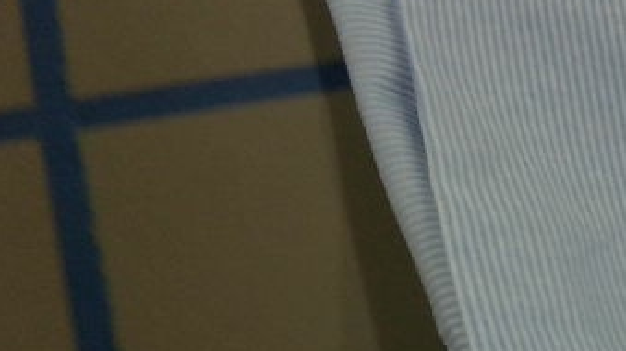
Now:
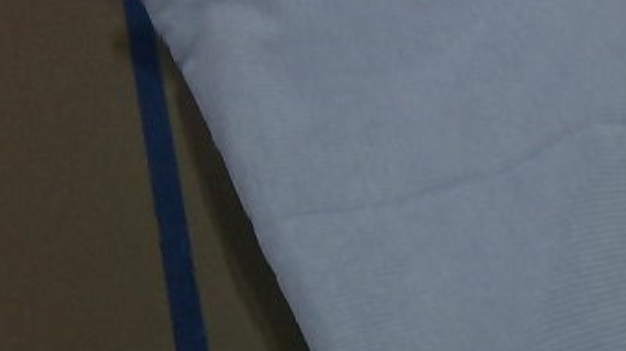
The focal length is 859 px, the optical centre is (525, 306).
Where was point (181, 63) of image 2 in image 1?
out of view
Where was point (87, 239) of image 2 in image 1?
out of view
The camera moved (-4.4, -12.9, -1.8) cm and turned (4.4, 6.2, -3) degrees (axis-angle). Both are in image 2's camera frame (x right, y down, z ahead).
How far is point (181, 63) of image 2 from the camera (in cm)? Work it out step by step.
Same point in image 1: out of view, so can't triangulate
Estimated depth ≈ 32.9 cm
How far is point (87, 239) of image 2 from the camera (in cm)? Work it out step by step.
Same point in image 1: out of view, so can't triangulate
Estimated depth ≈ 29.8 cm
